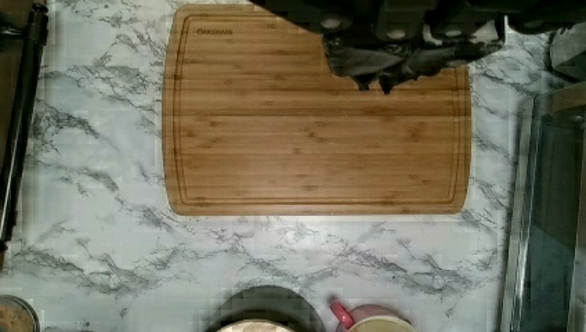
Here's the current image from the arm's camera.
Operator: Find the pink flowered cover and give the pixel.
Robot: I don't see any pink flowered cover in this image.
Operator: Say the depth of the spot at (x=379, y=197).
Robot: 22.5 in.
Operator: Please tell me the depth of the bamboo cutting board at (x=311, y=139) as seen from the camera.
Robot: 22.8 in.
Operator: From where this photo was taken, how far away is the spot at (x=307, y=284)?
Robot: 22.8 in.
